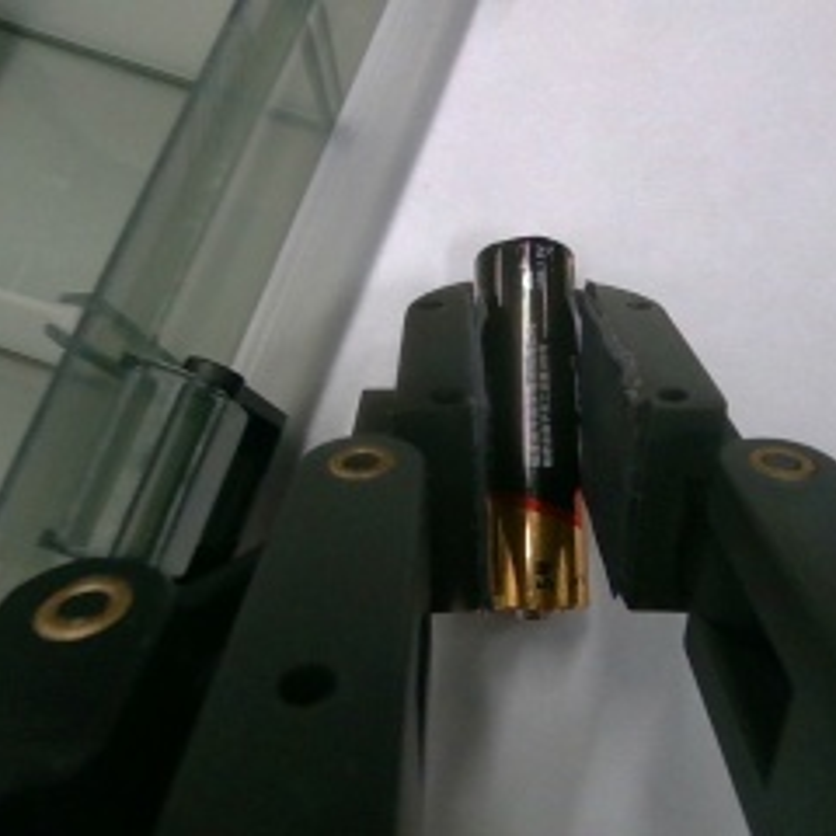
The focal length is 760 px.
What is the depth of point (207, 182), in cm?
7.6
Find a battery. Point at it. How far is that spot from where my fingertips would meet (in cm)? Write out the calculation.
Where the fingertips would meet: pixel (517, 385), depth ≈ 10.8 cm
Battery: pixel (524, 269), depth ≈ 9.5 cm
Ahead = object depth − fingertip depth = 9.5 − 10.8 = -1.3 cm
Right of the fingertips ≈ 0.0 cm
Down from the fingertips ≈ -1.4 cm
Straight-line distance = √(ahead² + right² + down²) = √((-1.3)² + 0.0² + (-1.4)²) = 1.9 cm
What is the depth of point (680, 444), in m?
0.078
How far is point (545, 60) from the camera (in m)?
0.124
